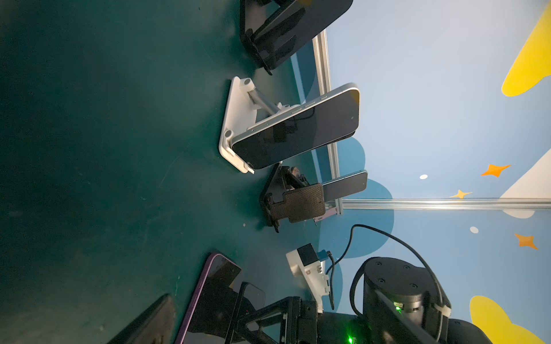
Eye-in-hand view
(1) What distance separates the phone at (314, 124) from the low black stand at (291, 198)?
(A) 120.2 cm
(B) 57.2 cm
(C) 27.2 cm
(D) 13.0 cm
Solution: (D) 13.0 cm
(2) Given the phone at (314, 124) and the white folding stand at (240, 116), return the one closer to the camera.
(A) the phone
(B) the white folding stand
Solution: (A) the phone
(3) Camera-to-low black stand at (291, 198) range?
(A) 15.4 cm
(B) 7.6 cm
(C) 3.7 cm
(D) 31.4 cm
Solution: (D) 31.4 cm
